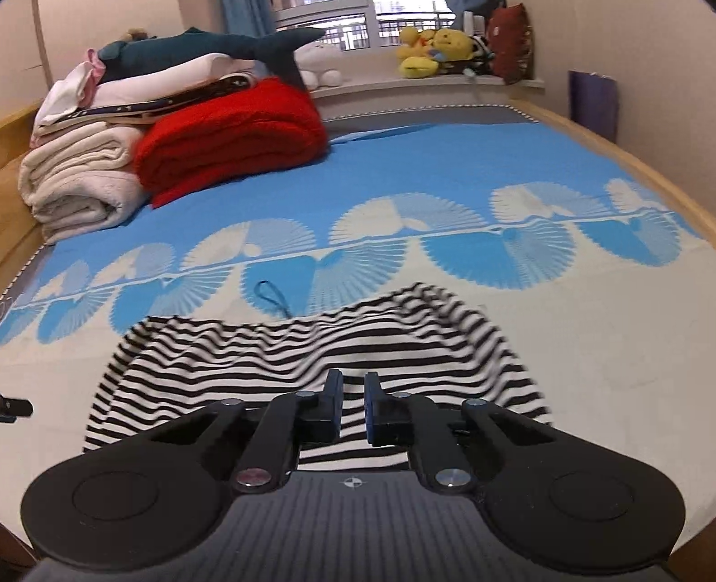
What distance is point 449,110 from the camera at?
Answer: 117.5cm
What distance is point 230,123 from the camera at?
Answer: 77.2cm
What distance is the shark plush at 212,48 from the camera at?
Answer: 79.7cm
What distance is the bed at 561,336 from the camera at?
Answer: 34.6cm
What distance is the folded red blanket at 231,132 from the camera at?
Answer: 79.1cm
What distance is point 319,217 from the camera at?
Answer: 65.0cm
